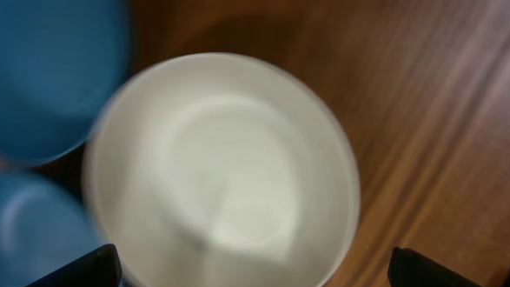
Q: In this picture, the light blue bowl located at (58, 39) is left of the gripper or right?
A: Confirmed: left.
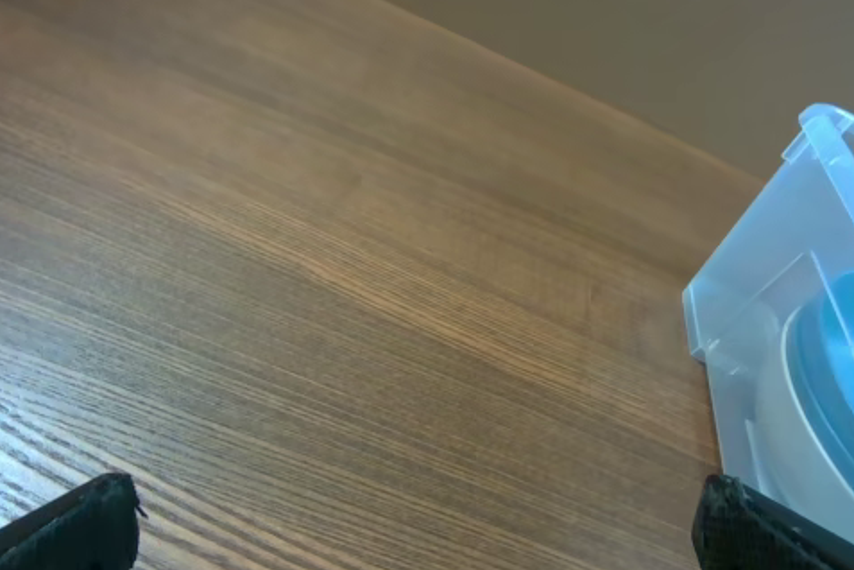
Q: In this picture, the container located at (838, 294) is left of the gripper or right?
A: Confirmed: right.
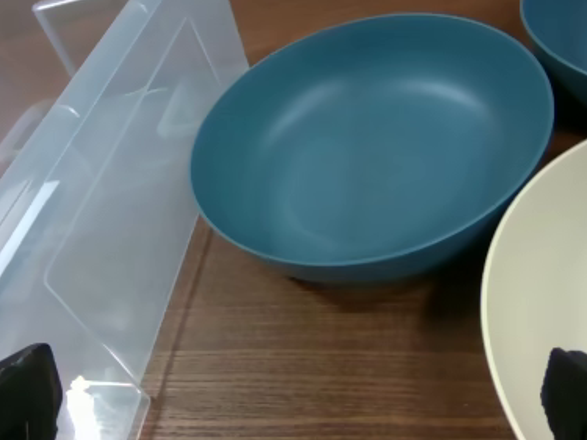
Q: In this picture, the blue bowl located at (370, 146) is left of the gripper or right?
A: Confirmed: right.
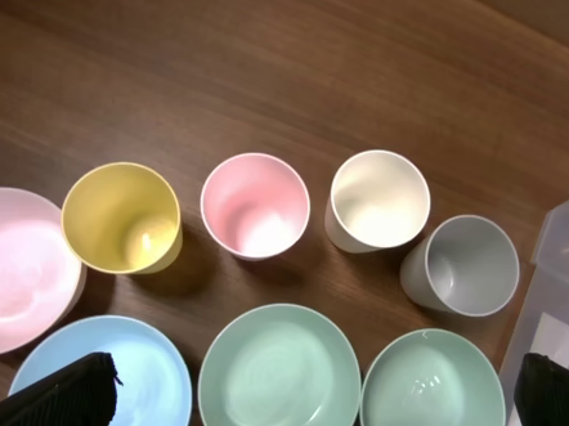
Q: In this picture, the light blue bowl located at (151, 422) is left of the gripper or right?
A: Confirmed: left.
